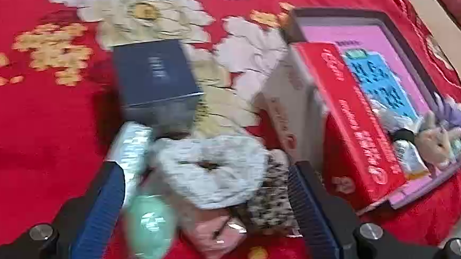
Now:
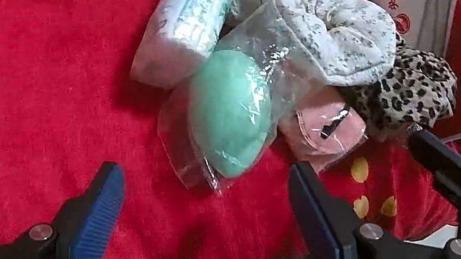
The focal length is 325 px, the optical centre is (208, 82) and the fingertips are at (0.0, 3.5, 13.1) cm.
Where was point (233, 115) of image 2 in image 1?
[144, 233]
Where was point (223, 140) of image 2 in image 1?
[140, 248]
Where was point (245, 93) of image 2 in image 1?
[151, 220]
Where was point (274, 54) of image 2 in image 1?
[169, 195]
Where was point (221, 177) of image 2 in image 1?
out of view
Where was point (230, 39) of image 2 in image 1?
[145, 187]
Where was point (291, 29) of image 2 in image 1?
[172, 183]
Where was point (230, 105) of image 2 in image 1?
[142, 228]
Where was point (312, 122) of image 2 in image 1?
[205, 230]
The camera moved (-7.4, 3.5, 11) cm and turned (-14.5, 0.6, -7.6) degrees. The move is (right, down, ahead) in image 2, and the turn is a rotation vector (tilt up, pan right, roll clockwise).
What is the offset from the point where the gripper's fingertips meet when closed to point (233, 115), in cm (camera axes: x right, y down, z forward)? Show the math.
Same point in image 1: (144, 233)
Lens distortion: too large to triangulate
Depth ≈ 14.0 cm
Right of the camera = (x - centre x) * depth / focal length = (233 - 208) * 14.0 / 325 = 1.1 cm
Down from the camera = (y - centre y) * depth / focal length = (115 - 82) * 14.0 / 325 = 1.4 cm
From the fingertips = (right, down, depth) - fingertips = (1.1, 1.4, 14.0) - (0.0, 3.5, 13.1) = (1.1, -2.1, 0.9) cm
Between the fingers? maybe
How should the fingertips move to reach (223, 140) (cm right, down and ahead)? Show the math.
Same point in image 1: (140, 248)
Lens distortion: too large to triangulate
Depth ≈ 13.9 cm
Right of the camera = (x - centre x) * depth / focal length = (223 - 208) * 13.9 / 325 = 0.6 cm
Down from the camera = (y - centre y) * depth / focal length = (140 - 82) * 13.9 / 325 = 2.5 cm
From the fingertips = (right, down, depth) - fingertips = (0.6, 2.5, 13.9) - (0.0, 3.5, 13.1) = (0.6, -1.0, 0.8) cm
Between the fingers? maybe
